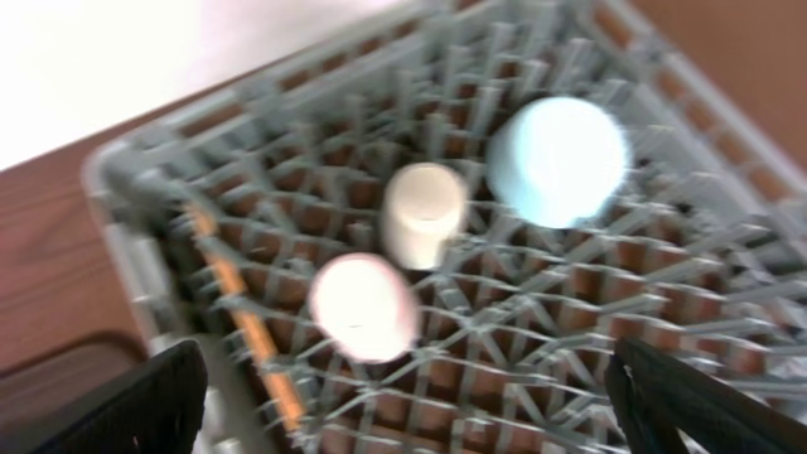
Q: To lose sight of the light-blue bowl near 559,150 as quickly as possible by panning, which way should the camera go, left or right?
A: left
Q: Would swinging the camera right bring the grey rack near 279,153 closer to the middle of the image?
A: no
